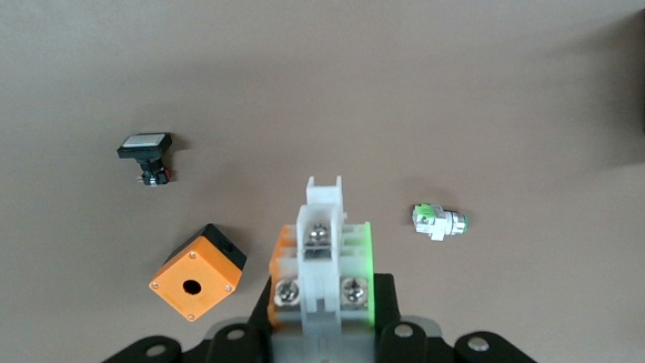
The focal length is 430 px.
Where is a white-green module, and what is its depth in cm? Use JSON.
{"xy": [440, 222], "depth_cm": 51.4}
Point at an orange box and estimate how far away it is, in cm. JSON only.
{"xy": [197, 271], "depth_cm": 49.7}
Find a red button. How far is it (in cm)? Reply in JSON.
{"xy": [149, 153], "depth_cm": 48.3}
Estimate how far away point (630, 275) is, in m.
0.587
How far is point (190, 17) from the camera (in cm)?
46.6
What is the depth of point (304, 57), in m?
0.483
